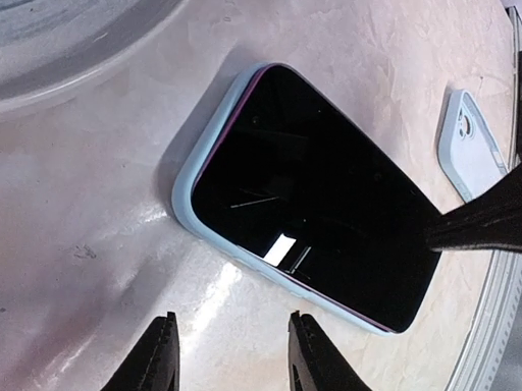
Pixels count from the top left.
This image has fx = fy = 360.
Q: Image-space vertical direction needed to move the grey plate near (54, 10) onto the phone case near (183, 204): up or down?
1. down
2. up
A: 1.
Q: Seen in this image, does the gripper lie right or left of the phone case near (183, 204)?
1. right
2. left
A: 1.
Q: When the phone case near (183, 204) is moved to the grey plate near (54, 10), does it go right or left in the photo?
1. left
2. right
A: 1.
